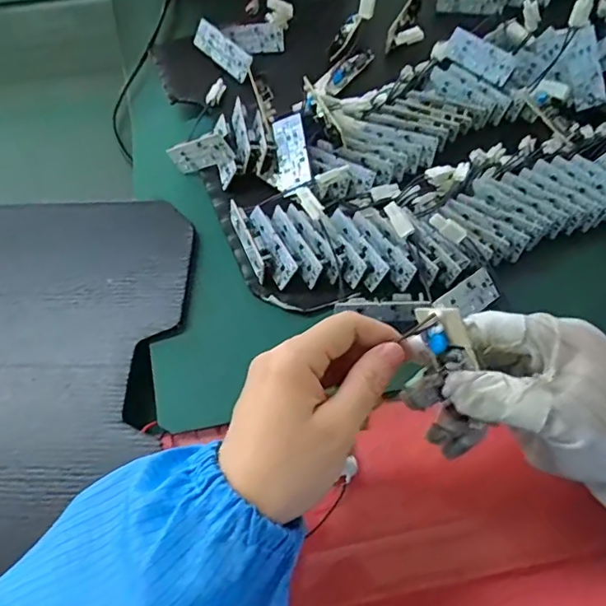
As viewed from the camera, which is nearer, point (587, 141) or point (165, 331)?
point (165, 331)

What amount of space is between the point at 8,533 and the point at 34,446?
5.2cm

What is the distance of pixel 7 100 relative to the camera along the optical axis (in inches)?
21.88

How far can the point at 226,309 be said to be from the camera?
0.390 m

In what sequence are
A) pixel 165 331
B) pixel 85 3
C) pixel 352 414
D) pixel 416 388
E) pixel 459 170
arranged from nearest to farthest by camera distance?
pixel 352 414 → pixel 416 388 → pixel 165 331 → pixel 459 170 → pixel 85 3

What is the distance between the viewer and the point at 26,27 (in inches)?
24.16

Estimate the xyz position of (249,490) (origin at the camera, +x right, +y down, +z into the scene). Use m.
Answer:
(-0.023, 0.079, 0.231)

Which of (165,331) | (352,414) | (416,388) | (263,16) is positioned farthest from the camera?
(263,16)

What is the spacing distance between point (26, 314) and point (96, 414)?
99 mm

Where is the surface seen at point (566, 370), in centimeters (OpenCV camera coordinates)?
(12.6, 3.3, 26.3)

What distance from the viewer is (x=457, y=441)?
0.294m

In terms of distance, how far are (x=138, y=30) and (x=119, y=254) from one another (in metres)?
0.303

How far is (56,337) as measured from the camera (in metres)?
0.384

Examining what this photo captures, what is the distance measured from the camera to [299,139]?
0.423 meters

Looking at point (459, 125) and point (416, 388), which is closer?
point (416, 388)

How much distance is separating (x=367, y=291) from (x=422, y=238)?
0.176 feet

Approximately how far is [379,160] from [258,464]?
0.279m

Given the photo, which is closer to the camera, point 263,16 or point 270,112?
point 270,112

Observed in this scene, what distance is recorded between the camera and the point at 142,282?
0.401 metres

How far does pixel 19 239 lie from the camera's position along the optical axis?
1.401ft

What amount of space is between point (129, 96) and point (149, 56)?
0.153ft

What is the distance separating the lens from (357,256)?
0.386 m

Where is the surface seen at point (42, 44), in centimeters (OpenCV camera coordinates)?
(-29.2, -28.9, 61.3)
